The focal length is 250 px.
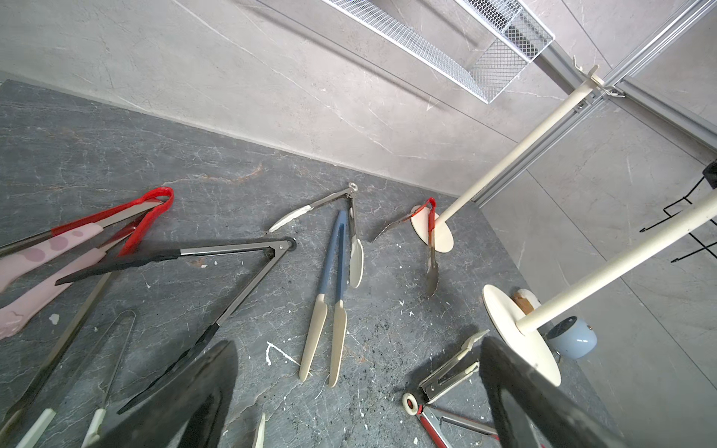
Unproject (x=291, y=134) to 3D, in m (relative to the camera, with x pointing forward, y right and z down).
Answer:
(0.559, -0.147, -0.167)

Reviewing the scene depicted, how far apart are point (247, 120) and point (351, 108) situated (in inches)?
8.59

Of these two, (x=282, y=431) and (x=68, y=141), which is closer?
(x=282, y=431)

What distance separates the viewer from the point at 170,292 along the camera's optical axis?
294 mm

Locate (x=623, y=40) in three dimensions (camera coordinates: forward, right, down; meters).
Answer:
(0.593, 0.631, -0.386)

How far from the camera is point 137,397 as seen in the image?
23.1 cm

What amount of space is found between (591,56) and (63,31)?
3.358 ft

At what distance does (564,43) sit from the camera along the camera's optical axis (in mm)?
562

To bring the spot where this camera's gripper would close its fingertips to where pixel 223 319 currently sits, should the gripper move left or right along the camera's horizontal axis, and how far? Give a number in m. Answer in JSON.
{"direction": "left", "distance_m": 0.153}

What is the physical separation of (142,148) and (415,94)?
523 mm

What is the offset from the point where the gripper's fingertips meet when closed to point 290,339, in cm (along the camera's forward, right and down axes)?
(23.3, -8.8, 10.4)

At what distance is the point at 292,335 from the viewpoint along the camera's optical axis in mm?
333

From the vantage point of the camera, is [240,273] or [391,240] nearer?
[240,273]

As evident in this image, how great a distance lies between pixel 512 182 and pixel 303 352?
33.64 inches

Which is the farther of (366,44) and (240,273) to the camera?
(366,44)

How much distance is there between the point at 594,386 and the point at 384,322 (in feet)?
2.16

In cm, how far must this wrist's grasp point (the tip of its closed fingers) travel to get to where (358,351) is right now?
30.1

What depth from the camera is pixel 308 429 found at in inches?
11.08

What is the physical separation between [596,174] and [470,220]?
0.34 metres

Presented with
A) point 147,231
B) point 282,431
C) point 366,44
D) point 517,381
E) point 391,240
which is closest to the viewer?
point 517,381

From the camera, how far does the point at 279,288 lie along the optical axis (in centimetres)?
36.2

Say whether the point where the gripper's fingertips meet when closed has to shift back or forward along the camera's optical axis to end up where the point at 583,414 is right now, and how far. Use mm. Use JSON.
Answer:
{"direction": "back", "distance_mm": 35}

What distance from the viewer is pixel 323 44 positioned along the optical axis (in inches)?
17.72

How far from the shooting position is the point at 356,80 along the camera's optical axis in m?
0.51

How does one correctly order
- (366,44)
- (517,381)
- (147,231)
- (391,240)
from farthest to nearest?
(391,240)
(366,44)
(147,231)
(517,381)

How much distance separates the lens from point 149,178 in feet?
1.20

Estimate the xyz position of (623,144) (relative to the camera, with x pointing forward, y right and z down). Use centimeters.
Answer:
(64.5, 68.5, -16.8)
